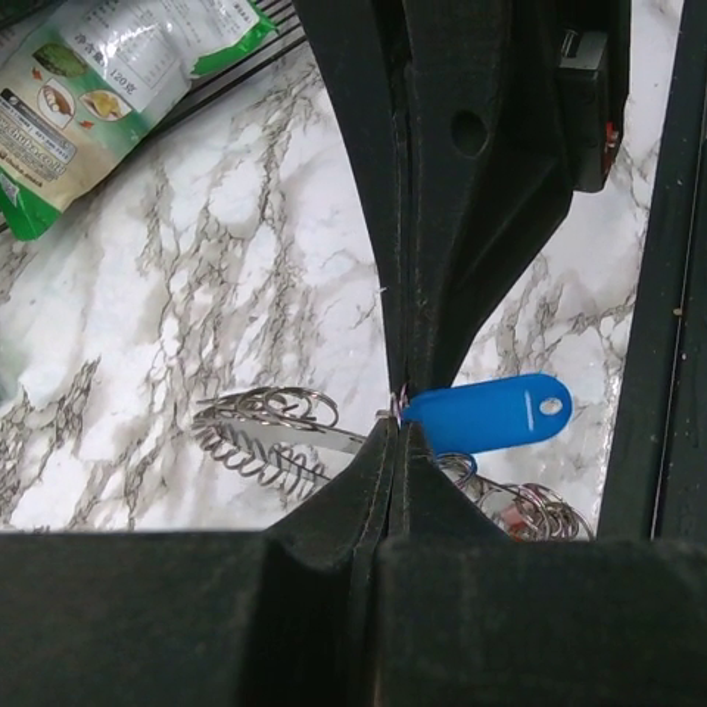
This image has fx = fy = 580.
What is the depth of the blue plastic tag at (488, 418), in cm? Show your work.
Real size ~ 1.9 cm
Edge pixels: (482, 383), (494, 450)
Size in the image = sqrt((494 - 482)**2 + (450 - 383)**2) = 68 px
Distance from the camera = focal length * real size / size in the image = 580 * 1.9 / 68 = 16.2 cm
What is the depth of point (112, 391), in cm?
41.8
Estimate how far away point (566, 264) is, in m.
0.444
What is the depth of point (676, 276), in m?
0.438
